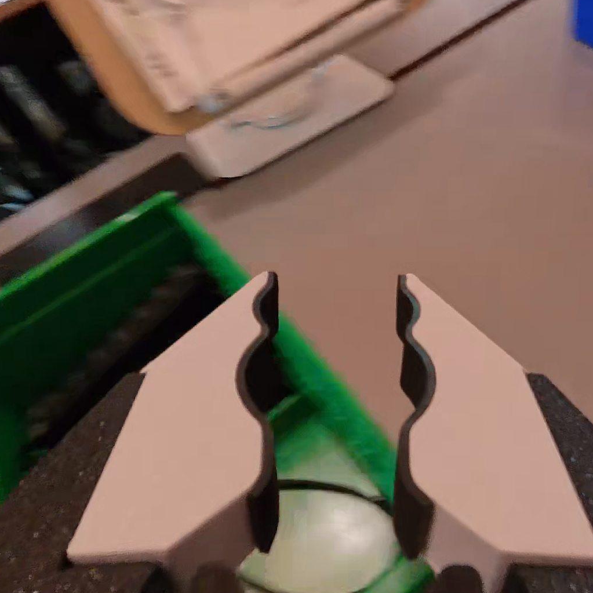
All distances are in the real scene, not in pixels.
Point (78, 388) lies at a distance from point (178, 475) of about thirty-one centimetres.
From the viewpoint of this photo, point (78, 388) is thirty-five centimetres away.
Depth-wise, of point (72, 481) and point (360, 298), the nearer is point (72, 481).
From the viewpoint of this photo, point (404, 201) is forty-three centimetres away.
